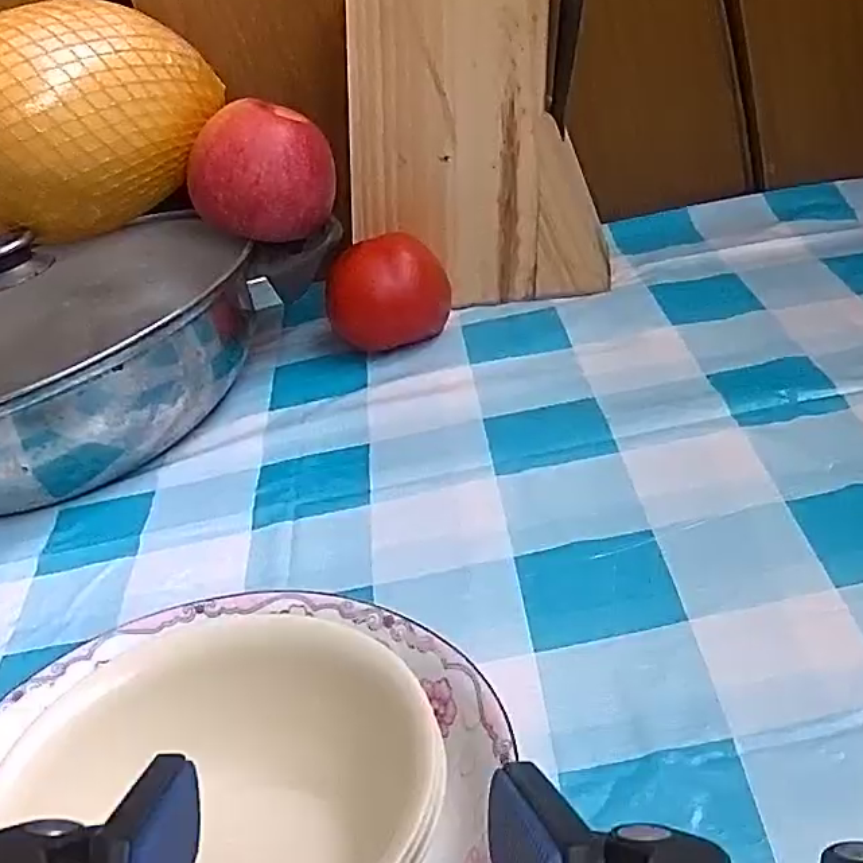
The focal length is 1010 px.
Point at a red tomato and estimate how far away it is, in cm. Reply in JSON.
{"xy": [387, 291], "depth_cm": 53.4}
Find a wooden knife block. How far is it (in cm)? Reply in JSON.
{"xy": [462, 156], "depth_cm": 53.4}
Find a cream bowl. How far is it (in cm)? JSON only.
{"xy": [304, 729], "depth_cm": 23.6}
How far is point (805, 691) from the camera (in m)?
0.296
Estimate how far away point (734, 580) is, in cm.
34.5
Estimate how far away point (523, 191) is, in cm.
53.9
